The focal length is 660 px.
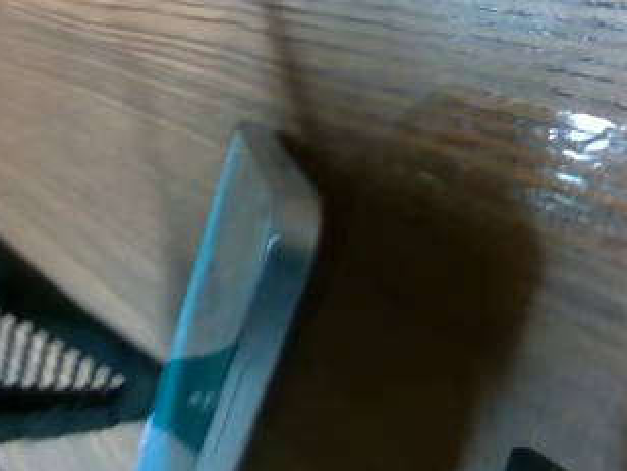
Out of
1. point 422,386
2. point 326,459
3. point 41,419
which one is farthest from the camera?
point 41,419

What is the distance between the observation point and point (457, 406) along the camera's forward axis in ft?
0.410

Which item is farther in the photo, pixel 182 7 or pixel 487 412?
pixel 182 7

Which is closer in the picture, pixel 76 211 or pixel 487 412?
pixel 487 412

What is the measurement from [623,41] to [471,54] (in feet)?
0.083

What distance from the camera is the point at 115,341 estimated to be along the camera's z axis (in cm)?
17.1

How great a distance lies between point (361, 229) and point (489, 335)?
3.4 centimetres

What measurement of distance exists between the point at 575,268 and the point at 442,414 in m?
0.039

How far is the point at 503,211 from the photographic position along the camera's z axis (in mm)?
115

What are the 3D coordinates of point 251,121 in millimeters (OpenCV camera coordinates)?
(-16, -28, 162)

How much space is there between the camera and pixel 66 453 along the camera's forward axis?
0.872ft

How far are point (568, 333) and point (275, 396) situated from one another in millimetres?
78

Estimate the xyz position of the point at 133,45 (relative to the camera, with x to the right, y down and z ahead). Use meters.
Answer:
(-0.056, -0.059, 0.201)

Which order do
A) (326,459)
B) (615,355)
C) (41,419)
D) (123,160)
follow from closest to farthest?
(615,355) < (326,459) < (41,419) < (123,160)

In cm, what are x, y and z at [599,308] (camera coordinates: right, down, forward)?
(4.3, 1.1, 10.5)

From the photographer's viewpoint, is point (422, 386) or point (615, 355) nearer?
point (615, 355)

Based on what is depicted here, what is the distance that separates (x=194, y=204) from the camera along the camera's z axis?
18.3cm

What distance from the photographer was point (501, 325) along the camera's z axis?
11.7 cm

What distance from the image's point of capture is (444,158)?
0.403ft

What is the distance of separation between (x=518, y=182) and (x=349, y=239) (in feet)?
0.131

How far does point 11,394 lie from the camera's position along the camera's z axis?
0.176m

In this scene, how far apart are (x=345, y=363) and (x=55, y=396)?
0.279ft

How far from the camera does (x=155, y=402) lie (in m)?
0.170
